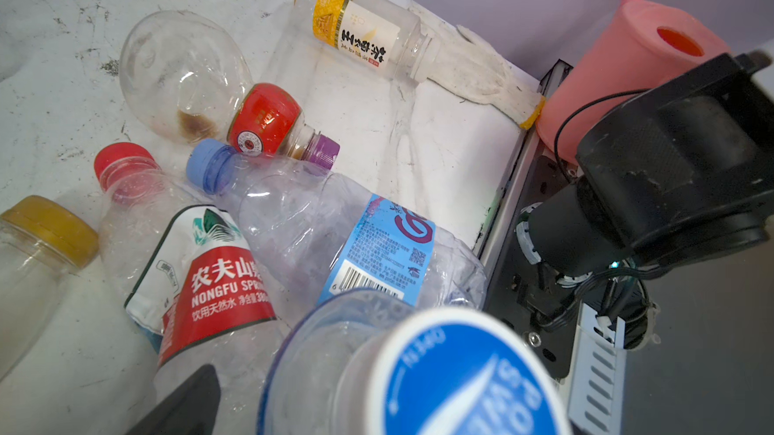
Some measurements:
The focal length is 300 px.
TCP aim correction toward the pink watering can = Right by 9.6 inches; up by 3.8 inches.
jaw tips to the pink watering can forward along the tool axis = 8.2 inches.
